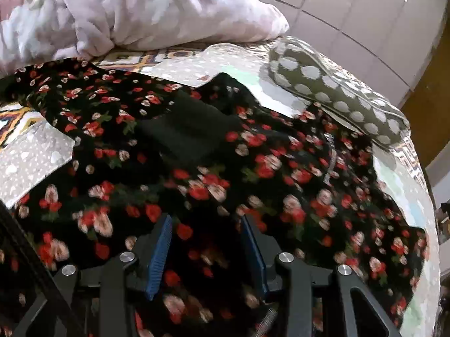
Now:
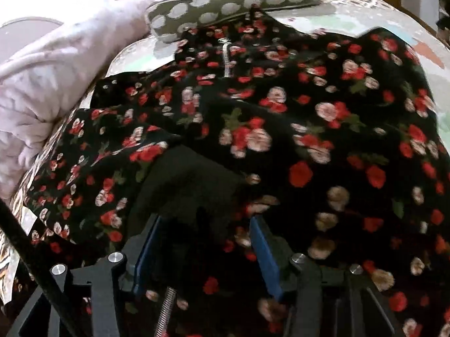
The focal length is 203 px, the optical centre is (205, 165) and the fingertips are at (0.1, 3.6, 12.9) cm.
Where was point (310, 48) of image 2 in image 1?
[377, 204]
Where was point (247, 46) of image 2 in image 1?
[346, 166]
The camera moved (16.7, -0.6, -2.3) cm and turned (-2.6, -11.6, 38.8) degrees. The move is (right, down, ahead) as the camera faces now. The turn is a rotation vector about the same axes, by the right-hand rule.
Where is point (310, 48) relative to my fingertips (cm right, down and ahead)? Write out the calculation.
In image 1: (377, 204)
Lens distortion: too large to triangulate
Estimated depth ≈ 19.9 cm
Right of the camera ≈ 13.2 cm
Down from the camera ≈ -14.7 cm
From the fingertips = (right, down, depth) - fingertips = (13.2, -14.7, 19.9) - (0.1, 3.6, 12.9) = (13.1, -18.3, 7.0) cm
Between the fingers? no
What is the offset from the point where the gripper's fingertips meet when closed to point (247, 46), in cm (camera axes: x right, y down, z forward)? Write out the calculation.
In image 1: (346, 166)
Lens distortion: too large to triangulate
Estimated depth ≈ 24.4 cm
Right of the camera ≈ 5.8 cm
Down from the camera ≈ -16.6 cm
From the fingertips = (right, down, depth) - fingertips = (5.8, -16.6, 24.4) - (0.1, 3.6, 12.9) = (5.7, -20.2, 11.5) cm
Between the fingers? no
